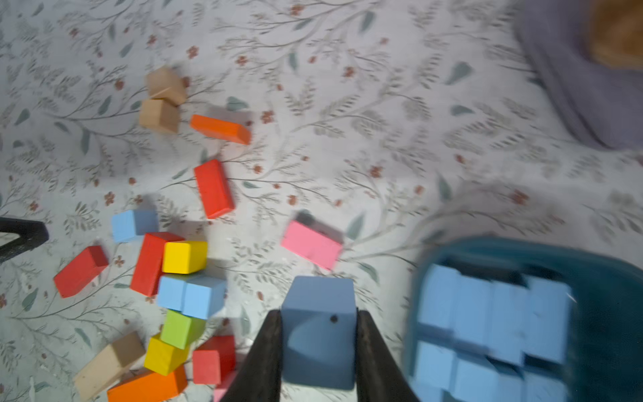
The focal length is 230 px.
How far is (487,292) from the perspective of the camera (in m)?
0.20

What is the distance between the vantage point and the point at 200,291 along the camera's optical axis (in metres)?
0.23

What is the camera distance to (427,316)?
204mm

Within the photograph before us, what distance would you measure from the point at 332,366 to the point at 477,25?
0.33m

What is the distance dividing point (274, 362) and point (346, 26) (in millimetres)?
316

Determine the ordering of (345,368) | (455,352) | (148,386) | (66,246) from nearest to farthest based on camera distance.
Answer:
(345,368), (455,352), (148,386), (66,246)

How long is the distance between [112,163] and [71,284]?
14.8 centimetres

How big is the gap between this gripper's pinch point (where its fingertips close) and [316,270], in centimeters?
15.1

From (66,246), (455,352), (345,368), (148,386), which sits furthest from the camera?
(66,246)

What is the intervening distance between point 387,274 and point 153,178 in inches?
12.10

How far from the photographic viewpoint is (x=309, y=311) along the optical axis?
0.08 m

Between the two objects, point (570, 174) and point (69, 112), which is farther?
point (69, 112)

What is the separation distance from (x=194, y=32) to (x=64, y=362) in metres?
0.43

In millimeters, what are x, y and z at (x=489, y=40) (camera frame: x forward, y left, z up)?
(242, -184, 158)

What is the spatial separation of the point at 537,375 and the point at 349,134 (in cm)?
26.3

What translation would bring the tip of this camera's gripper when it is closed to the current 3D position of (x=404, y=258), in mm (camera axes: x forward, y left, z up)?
(136, -87, -8)

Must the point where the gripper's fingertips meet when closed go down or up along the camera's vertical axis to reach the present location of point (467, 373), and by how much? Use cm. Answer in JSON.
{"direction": "down", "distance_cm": 8.4}

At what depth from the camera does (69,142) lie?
1.053 ft

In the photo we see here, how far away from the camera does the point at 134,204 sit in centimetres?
29.2

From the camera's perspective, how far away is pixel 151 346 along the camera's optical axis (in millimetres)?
234

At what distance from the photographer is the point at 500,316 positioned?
196mm

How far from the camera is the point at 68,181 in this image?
12.36 inches

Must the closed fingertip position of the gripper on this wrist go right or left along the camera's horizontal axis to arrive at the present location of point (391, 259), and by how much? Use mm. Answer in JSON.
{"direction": "right", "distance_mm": 74}

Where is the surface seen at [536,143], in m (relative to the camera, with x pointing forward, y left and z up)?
(0.223, -0.216, 0.049)

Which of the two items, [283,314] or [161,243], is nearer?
[283,314]

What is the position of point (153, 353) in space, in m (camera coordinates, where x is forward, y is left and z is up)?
(0.233, 0.171, -0.151)

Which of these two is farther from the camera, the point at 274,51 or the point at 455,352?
the point at 274,51
